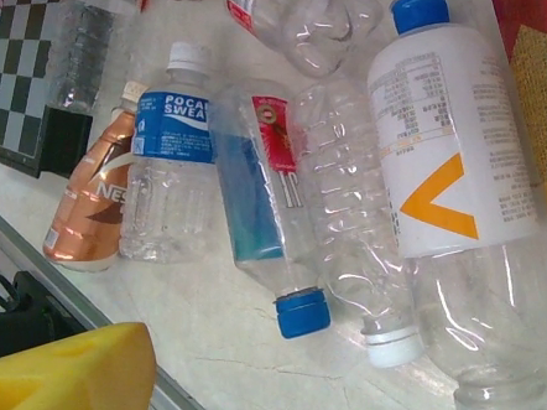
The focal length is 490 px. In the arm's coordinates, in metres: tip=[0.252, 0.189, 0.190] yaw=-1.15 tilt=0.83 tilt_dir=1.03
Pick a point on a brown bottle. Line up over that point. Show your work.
Brown bottle: at (90, 200)
Where the gripper would land: (537, 291)
Gap right in the image ~ -0.334 m
Gap up in the image ~ 0.065 m
Image right, in the arm's axes = (cos(yaw), sin(yaw)) = (cos(-1.15), sin(-1.15)) = (0.408, -0.913)
Image up, in the arm's axes = (-sin(yaw), cos(yaw)) = (0.913, 0.408)
Move = gap right * image right + gap up * image up = -0.334 * (0.408, -0.913) + 0.065 * (0.913, 0.408) = (-0.077, 0.331) m
Target = tip + move = (0.252, 0.189) + (-0.077, 0.331) = (0.175, 0.520) m
Distance to move = sqrt((-0.077)**2 + 0.331**2) = 0.340 m
Lined up to begin with (within 0.02 m)? 0.340 >= 0.02, so no
